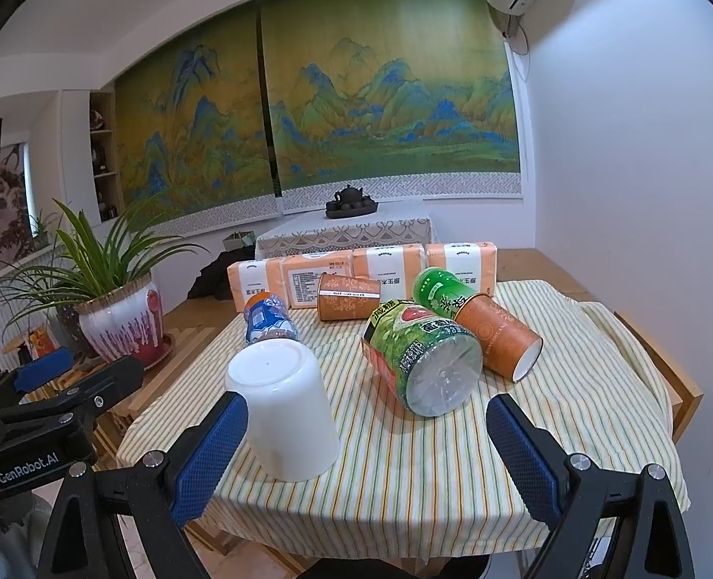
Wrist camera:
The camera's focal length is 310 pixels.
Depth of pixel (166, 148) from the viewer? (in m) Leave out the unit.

1.792

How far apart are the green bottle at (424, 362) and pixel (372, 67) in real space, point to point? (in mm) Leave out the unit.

1842

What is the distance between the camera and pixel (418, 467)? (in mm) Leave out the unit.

208

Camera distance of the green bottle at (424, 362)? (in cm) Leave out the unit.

22.4

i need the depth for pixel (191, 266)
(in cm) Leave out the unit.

212.7

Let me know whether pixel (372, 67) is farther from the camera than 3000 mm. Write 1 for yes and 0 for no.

0

